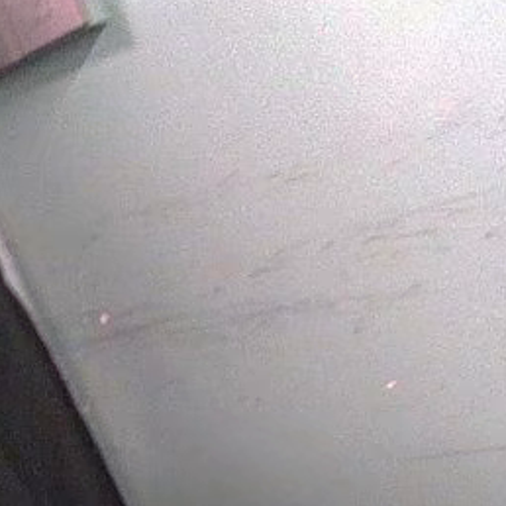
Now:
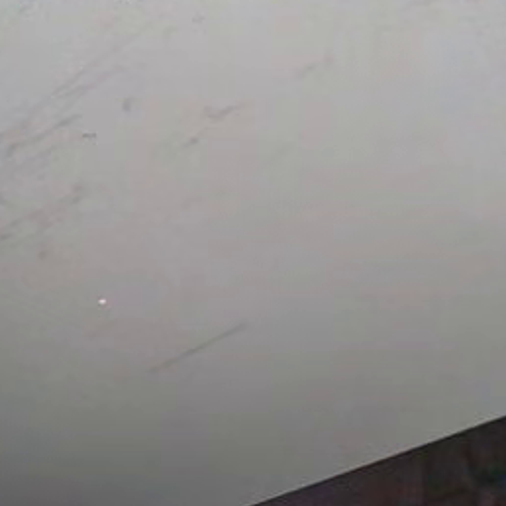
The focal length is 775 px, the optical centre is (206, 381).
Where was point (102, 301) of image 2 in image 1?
[391, 385]
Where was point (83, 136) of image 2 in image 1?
[438, 248]
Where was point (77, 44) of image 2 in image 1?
[468, 175]
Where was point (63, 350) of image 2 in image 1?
[336, 414]
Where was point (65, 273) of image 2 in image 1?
[369, 352]
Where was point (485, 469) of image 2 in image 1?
out of view
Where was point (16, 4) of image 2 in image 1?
[430, 131]
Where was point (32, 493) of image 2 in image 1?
out of view
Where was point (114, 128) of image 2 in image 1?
[468, 250]
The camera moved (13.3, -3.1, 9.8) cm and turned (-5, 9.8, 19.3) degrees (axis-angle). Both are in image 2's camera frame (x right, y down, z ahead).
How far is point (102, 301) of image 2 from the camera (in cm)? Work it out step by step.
Same point in image 1: (391, 385)
Lens distortion: small
With the camera's turn undone = (391, 385) rotated by (5, -9.8, -19.3) degrees = (238, 281)
Parallax in x = 238 - 102 = 136 px
Pixels from centre = 238 - 206 = 32 px
Depth = (focal length * move right - pixels from centre * move ahead) / parallax = (775 * 13.3 - 32 * 9.8) / 136 = (10307.5 - 313.6) / 136 = 9993.9 / 136 = 73.5 cm
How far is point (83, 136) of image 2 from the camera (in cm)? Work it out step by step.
Same point in image 1: (438, 248)
Lens distortion: small
With the camera's turn undone = (438, 248) rotated by (5, -9.8, -19.3) degrees = (238, 136)
Parallax in x = 238 - 83 = 155 px
Pixels from centre = 238 - 206 = 32 px
Depth = (focal length * move right - pixels from centre * move ahead) / parallax = (775 * 13.3 - 32 * 9.8) / 155 = (10307.5 - 313.6) / 155 = 9993.9 / 155 = 64.5 cm
